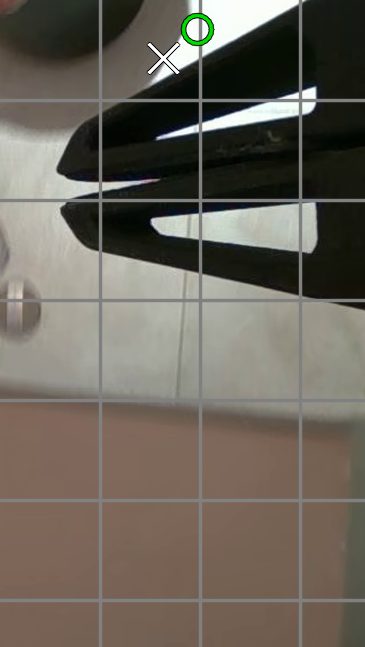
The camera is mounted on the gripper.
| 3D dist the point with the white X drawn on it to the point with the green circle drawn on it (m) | 0.04 |
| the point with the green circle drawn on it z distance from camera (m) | 0.75 |
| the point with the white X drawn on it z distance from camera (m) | 0.76 |
